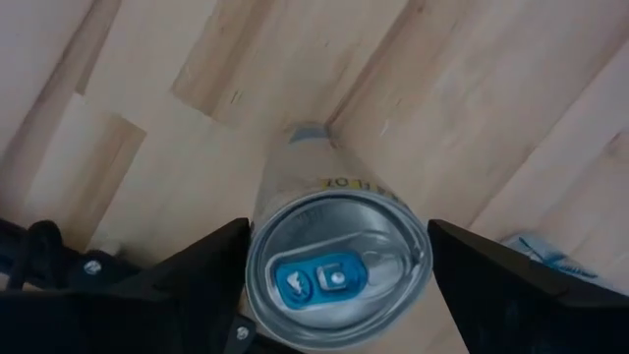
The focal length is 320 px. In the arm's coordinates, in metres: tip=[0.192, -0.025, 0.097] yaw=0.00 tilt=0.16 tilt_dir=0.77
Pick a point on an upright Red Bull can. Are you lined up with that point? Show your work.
Upright Red Bull can: pixel (334, 280)
Spot straight below the gripper: (346, 235)
Gap right in the picture ~ -0.008 m
Gap up in the picture ~ 0.000 m
Picture right, in the arm's axes = (cos(yaw), sin(yaw)) = (cos(0.00), sin(0.00)) = (1.000, 0.000)
Picture up, in the arm's axes = (-sin(yaw), cos(yaw)) = (0.000, 1.000)
Move = gap right * picture right + gap up * picture up = -0.008 * (1.000, 0.000) + 0.000 * (0.000, 1.000) = (-0.008, 0.000) m
New position = tip + move = (0.192, -0.025) + (-0.008, 0.000) = (0.184, -0.025) m
Distance to move = sqrt((-0.008)**2 + 0.000**2) = 0.008 m
Lined up (within 0.02 m)? 0.008 < 0.02, so yes
